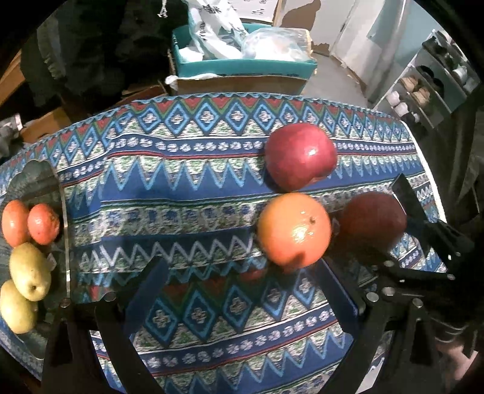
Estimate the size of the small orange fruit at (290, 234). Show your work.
Real span ≈ 6.2 cm
Opposite edges: (272, 261), (315, 200)
Apparent span = sqrt((315 - 272)^2 + (261 - 200)^2) = 75 px
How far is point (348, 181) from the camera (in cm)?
22.9
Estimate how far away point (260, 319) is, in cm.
14.8
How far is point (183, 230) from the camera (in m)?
0.16
